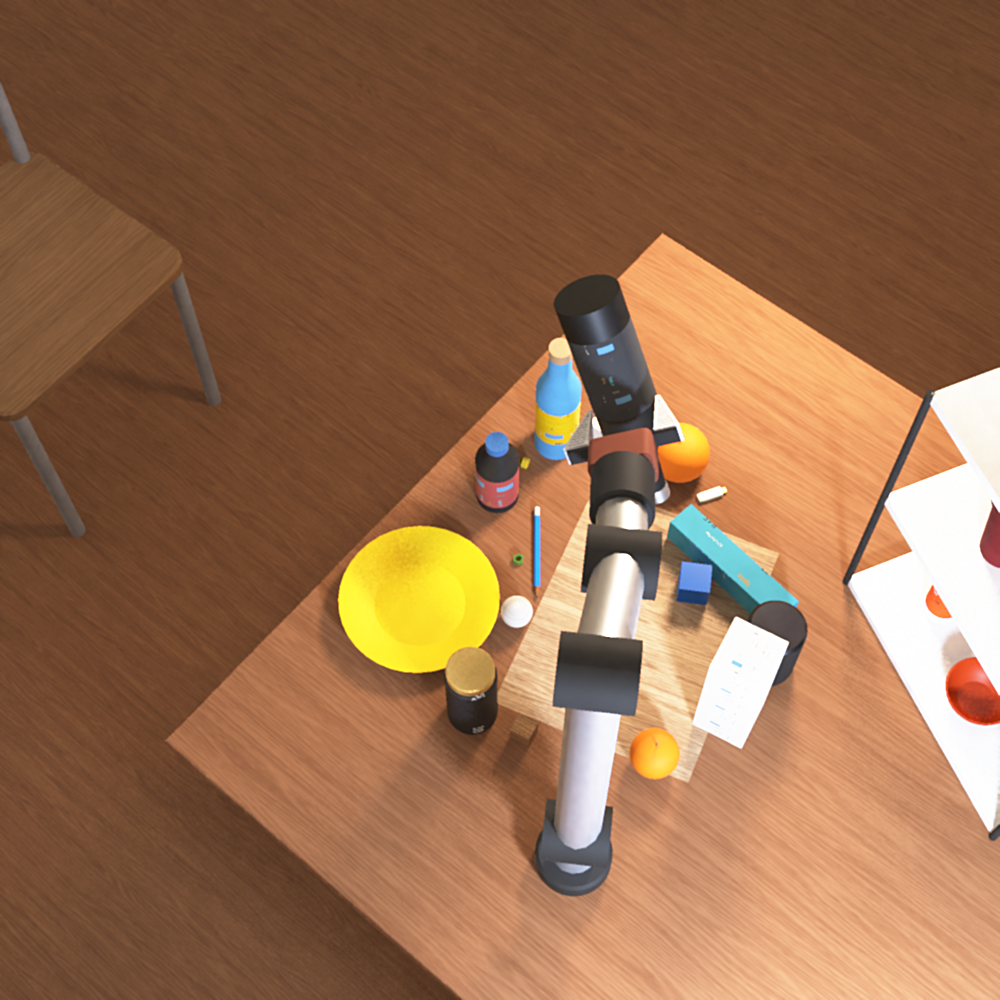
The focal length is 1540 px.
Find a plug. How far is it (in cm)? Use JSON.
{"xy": [711, 494], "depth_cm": 209.8}
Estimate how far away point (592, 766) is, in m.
1.544
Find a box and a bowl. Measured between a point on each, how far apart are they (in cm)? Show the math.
Box: pixel (739, 681), depth ≈ 177.4 cm
Bowl: pixel (972, 693), depth ≈ 194.9 cm
Difference in the image plane ≈ 32.3 cm
Depth difference = 194.9 - 177.4 = 17.5 cm
Total distance = sqrt(difference in the image plane^2 + depth difference^2) = sqrt(32.3^2 + 17.5^2) = 36.7 cm
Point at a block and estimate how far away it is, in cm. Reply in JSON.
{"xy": [524, 730], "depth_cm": 191.3}
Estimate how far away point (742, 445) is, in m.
2.144
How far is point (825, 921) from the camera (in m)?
1.832
